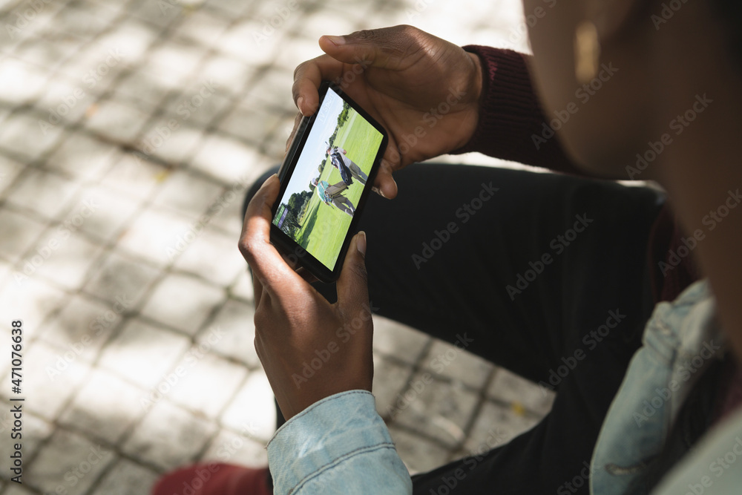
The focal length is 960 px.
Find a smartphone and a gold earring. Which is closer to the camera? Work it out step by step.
Smartphone: at (326, 183), depth ≈ 75.0 cm
Gold earring: at (586, 52), depth ≈ 49.6 cm
Comparison: 49.6 < 75.0
Closer: gold earring
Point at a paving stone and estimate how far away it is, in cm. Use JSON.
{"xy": [168, 436], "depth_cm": 97.9}
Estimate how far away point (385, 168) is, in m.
0.801
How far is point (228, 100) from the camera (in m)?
1.280
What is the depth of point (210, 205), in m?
1.161
